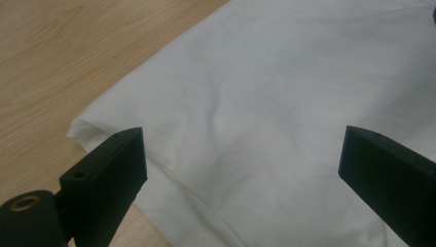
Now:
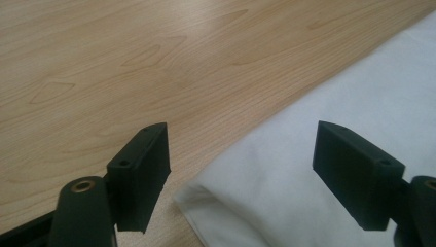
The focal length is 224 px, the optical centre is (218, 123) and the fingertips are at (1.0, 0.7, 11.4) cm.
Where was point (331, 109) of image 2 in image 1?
[199, 44]
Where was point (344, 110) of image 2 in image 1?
[213, 43]
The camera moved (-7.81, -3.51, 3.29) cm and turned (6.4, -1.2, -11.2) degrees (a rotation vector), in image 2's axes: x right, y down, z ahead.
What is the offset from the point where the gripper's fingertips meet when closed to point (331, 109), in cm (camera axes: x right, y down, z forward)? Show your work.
Same point in image 1: (199, 44)
Lens distortion: small
Without the rotation = (199, 44) rotated by (-6.4, 1.2, 11.2) degrees = (217, 69)
Disparity in x = 217 - 331 = -114 px
Pixels from centre = 217 - 218 = -1 px
Depth = (focal length * move right - pixels from centre * move ahead) / disparity = (224 * (-7.81) - (-1) * 3.29) / (-114) = (-1749.44 - (-3.29)) / (-114) = -1746.15 / (-114) = 15.3 cm
Right of the camera = (x - centre x) * depth / focal length = (331 - 218) * 15.3 / 224 = 7.7 cm
Down from the camera = (y - centre y) * depth / focal length = (109 - 123) * 15.3 / 224 = -1.0 cm
From the fingertips = (right, down, depth) - fingertips = (7.7, -1.0, 15.3) - (1.0, 0.7, 11.4) = (6.7, -1.7, 3.9) cm
If I closed now, would that point be between the fingertips? no
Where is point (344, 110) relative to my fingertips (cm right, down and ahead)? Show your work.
Same point in image 1: (213, 43)
Lens distortion: small
Without the rotation = (213, 43) rotated by (-6.4, 1.2, 11.2) degrees = (230, 71)
Disparity in x = 230 - 344 = -114 px
Pixels from centre = 230 - 218 = 12 px
Depth = (focal length * move right - pixels from centre * move ahead) / disparity = (224 * (-7.81) - 12 * 3.29) / (-114) = (-1749.44 - 39.48) / (-114) = -1788.92 / (-114) = 15.7 cm
Right of the camera = (x - centre x) * depth / focal length = (344 - 218) * 15.7 / 224 = 8.8 cm
Down from the camera = (y - centre y) * depth / focal length = (110 - 123) * 15.7 / 224 = -0.9 cm
From the fingertips = (right, down, depth) - fingertips = (8.8, -0.9, 15.7) - (1.0, 0.7, 11.4) = (7.8, -1.6, 4.3) cm
If I closed now, would that point be between the fingertips? no
